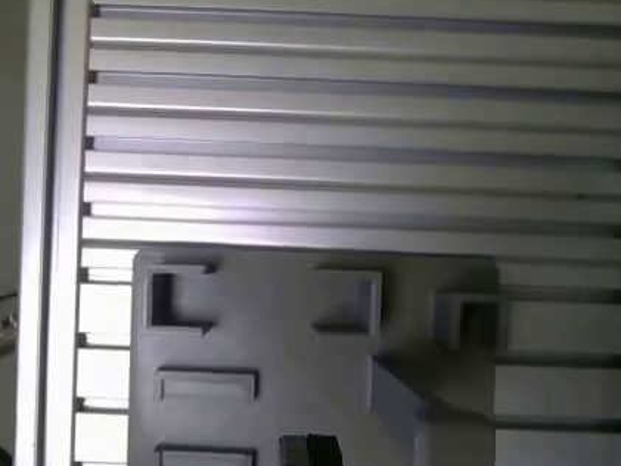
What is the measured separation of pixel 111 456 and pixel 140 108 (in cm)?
21.2

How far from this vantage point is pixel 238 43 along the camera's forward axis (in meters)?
0.357

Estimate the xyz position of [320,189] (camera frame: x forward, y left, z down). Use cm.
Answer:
(35.5, -0.6, -2.6)

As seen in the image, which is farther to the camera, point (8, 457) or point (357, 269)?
point (8, 457)

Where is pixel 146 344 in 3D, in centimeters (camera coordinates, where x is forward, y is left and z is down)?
(33.4, 9.7, 6.6)

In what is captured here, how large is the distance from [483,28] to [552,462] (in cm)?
26.5

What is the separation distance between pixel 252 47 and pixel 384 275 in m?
0.157

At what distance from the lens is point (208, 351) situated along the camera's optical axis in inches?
13.25

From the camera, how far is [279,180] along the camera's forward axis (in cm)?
35.4

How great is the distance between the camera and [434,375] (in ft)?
1.145

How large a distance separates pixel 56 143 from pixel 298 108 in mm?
150

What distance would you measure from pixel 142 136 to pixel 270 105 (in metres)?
0.079

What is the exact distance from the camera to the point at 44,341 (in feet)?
1.112

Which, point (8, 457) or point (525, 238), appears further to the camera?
point (8, 457)

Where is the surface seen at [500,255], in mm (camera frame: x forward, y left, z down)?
(361, -114, 14)

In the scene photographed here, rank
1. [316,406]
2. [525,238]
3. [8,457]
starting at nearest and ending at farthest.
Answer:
[316,406] → [525,238] → [8,457]

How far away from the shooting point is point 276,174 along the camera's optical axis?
0.354 m

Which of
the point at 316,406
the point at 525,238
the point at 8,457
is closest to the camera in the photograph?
the point at 316,406

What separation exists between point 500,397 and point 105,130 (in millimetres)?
289

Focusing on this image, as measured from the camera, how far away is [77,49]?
350 mm

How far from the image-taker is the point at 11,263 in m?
1.129

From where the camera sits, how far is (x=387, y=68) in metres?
0.362
